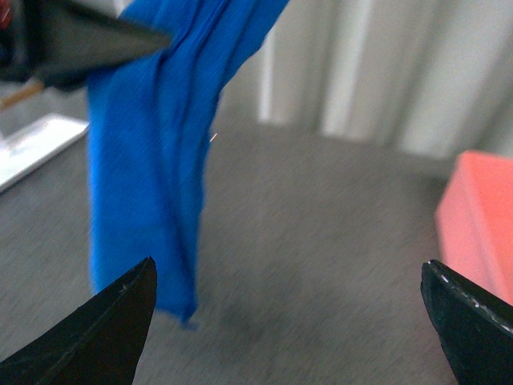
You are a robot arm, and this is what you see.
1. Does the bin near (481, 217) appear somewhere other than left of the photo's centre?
yes
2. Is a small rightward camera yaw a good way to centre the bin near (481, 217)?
yes
